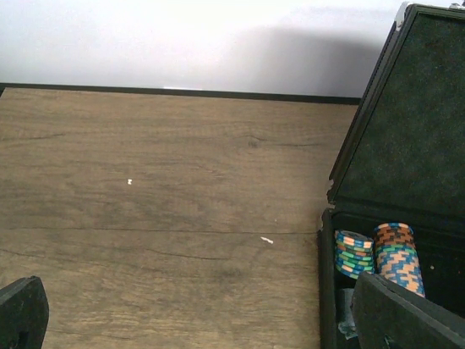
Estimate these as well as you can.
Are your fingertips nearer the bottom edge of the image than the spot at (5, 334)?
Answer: No.
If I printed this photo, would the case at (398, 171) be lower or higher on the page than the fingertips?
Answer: In the photo, the case at (398, 171) appears higher than the fingertips.
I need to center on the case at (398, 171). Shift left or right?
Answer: I'd say right.
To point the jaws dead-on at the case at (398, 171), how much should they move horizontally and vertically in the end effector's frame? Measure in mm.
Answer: Move the gripper 209 mm to the right and 70 mm down.
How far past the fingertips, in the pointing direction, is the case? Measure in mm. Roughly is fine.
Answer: 242 mm from the fingertips.
